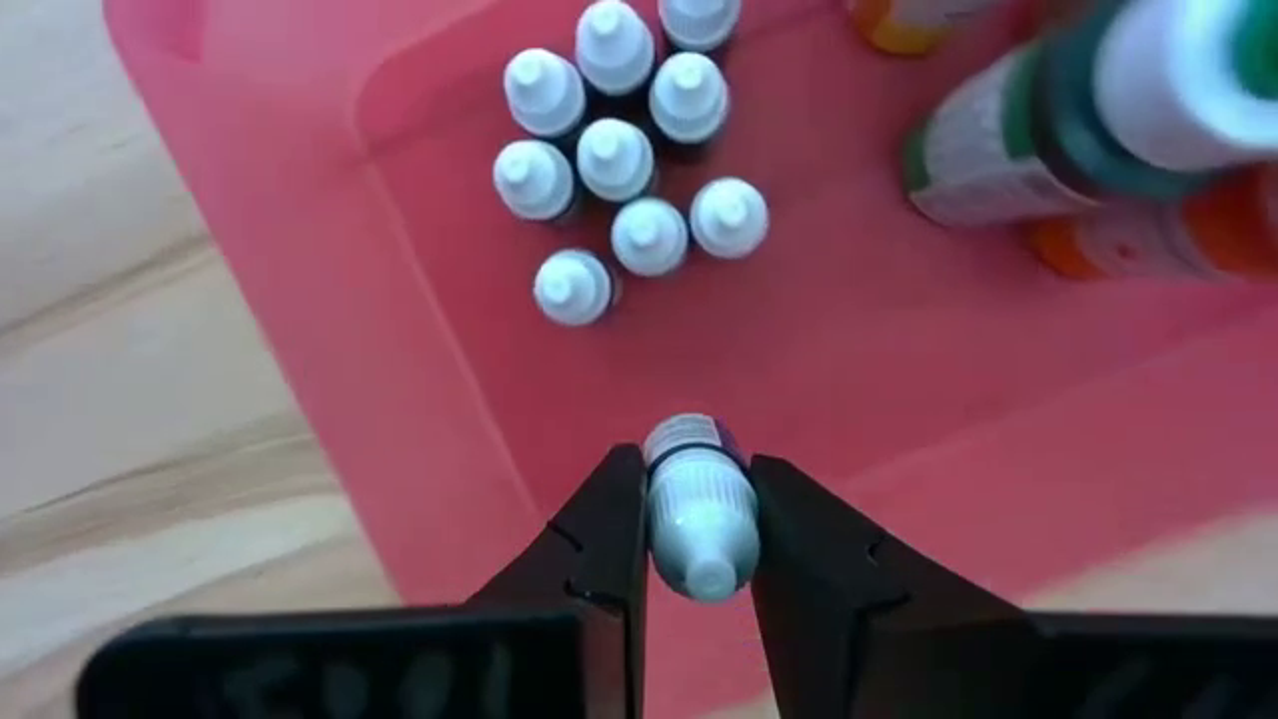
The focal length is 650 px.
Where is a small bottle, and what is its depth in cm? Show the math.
Location: (729, 208)
Opposite edges: (728, 178), (728, 258)
Size in the image = 258 − 178 = 80 px
True size ≈ 1.9 cm
Distance from the camera = focal length × true size / size in the image = 650 × 1.9 / 80 = 15.4 cm
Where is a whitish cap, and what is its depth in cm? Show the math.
Location: (544, 86)
Opposite edges: (544, 50), (544, 136)
Size in the image = 136 − 50 = 86 px
True size ≈ 1.9 cm
Distance from the camera = focal length × true size / size in the image = 650 × 1.9 / 86 = 14.4 cm
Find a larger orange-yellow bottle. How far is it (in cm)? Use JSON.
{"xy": [1205, 238], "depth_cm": 12.5}
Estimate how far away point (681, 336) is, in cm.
19.3
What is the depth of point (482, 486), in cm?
19.6
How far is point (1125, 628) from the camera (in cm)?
3.5
